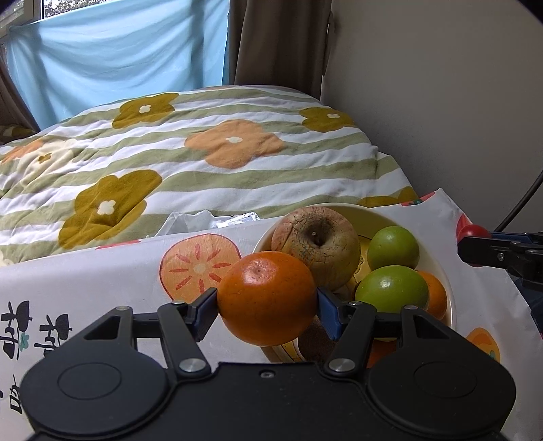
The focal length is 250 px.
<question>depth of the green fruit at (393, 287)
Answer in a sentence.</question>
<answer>The green fruit at (393, 287) is at a depth of 5.9 inches.</answer>
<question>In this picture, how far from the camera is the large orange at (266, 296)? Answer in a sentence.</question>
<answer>Along the camera's viewing axis, the large orange at (266, 296) is 4.9 inches out.</answer>
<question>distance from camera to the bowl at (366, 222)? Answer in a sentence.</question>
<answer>The camera is separated from the bowl at (366, 222) by 10.4 inches.</answer>
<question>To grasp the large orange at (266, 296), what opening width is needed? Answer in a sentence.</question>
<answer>Edge to edge, the large orange at (266, 296) spans 2.1 inches.</answer>
